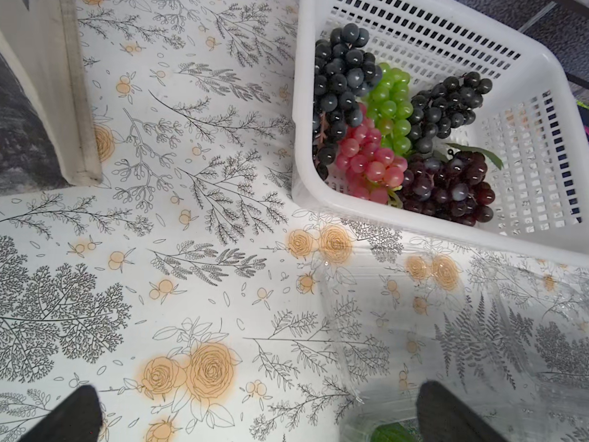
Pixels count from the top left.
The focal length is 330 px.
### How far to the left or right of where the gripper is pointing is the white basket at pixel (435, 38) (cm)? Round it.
22 right

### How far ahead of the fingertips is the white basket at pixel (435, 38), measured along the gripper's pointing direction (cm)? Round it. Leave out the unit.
38

